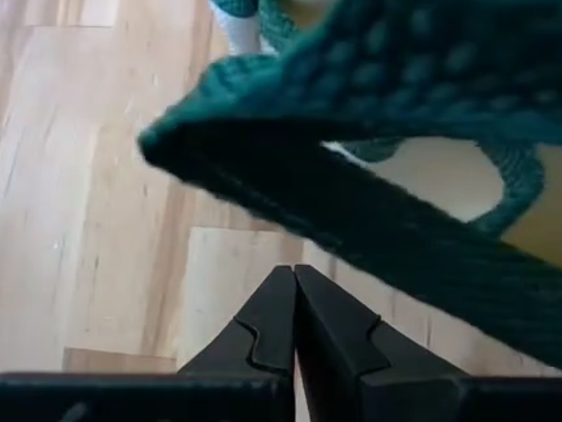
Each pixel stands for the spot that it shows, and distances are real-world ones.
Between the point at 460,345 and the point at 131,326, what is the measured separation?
119 mm

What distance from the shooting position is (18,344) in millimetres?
155

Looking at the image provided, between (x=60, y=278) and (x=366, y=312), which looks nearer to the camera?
(x=366, y=312)

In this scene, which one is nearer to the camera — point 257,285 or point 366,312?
point 366,312

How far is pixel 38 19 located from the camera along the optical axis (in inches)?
7.31

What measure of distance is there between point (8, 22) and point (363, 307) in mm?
204

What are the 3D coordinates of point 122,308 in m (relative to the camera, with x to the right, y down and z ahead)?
(-0.061, 0.037, 0.157)

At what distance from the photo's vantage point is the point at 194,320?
155 mm

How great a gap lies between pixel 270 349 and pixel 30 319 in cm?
13.5

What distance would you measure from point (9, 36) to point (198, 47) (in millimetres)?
88

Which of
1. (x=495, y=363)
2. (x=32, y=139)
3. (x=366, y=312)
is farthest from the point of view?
(x=32, y=139)

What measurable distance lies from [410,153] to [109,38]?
137 millimetres

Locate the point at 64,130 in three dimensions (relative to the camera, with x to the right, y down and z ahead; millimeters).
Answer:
(-92, -34, 174)

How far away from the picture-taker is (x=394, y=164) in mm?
163

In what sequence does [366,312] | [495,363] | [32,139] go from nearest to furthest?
[366,312]
[495,363]
[32,139]

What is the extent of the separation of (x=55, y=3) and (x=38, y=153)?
2.85 inches

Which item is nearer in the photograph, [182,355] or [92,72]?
[182,355]

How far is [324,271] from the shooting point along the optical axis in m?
0.158

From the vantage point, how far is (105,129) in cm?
17.3

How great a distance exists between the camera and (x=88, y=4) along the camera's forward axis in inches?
7.34

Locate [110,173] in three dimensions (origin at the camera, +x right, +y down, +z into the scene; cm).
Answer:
(-7.0, -1.5, 16.9)

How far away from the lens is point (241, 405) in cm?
3.4

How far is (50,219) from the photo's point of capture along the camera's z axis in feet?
0.542
